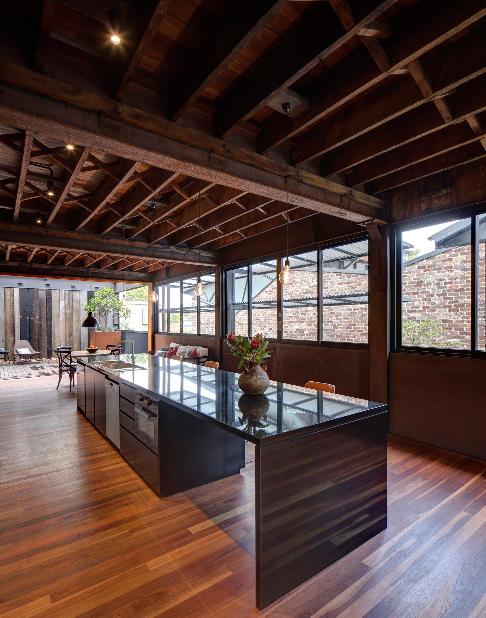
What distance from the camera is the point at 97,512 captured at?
245cm

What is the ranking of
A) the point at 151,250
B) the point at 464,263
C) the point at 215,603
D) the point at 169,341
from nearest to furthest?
the point at 215,603, the point at 464,263, the point at 151,250, the point at 169,341

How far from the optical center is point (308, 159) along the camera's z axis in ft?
9.57

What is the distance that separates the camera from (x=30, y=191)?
14.4 ft

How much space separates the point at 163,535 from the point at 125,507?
1.65ft

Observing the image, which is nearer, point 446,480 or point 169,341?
point 446,480

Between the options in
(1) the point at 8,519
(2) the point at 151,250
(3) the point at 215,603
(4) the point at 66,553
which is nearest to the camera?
(3) the point at 215,603

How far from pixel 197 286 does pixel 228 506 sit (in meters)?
2.69

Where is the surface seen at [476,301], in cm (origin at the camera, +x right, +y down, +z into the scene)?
(238, -7, 338)

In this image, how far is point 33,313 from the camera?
11781mm

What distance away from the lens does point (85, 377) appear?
4.68 metres

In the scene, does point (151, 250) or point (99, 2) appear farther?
point (151, 250)

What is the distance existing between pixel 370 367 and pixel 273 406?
2.52 m

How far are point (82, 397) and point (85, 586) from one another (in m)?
3.51

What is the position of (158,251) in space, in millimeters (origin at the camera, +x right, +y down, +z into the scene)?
(-1672, -1134, 6594)

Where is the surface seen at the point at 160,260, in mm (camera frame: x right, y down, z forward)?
(-1830, -1070, 7379)

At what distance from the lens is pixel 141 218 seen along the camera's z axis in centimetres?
552

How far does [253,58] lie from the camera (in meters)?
2.10

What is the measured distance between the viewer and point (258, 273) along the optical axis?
6.33 meters

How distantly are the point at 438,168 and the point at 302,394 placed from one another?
254cm

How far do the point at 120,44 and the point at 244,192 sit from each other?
190cm

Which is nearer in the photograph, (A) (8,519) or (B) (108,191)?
(A) (8,519)

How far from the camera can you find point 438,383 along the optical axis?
11.8ft
